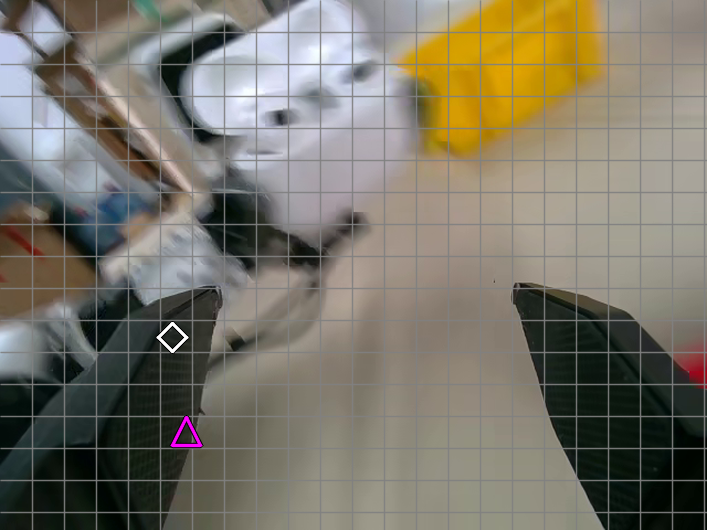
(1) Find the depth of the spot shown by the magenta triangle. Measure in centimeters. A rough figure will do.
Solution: 8 centimeters
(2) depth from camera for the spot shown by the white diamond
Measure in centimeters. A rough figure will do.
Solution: 7 centimeters
